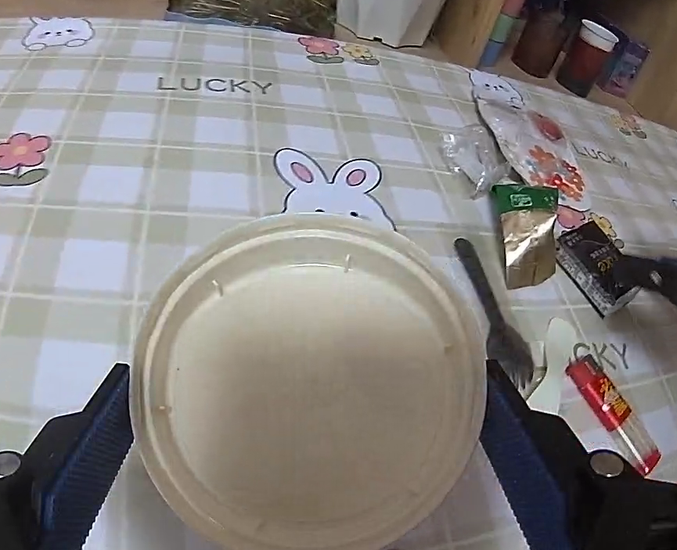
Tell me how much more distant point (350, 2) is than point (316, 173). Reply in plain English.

That's about 21.7 centimetres.

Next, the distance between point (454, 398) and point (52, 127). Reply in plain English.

30.0 centimetres

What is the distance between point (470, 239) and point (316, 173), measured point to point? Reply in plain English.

Around 11.0 centimetres.

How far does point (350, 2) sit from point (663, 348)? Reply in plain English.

It's about 50.6 centimetres.

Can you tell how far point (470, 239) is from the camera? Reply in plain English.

I'd say 30.8 centimetres.

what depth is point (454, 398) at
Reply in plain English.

Maybe 11.1 centimetres.

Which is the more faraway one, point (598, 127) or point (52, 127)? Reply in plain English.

Point (598, 127) is the farther one.

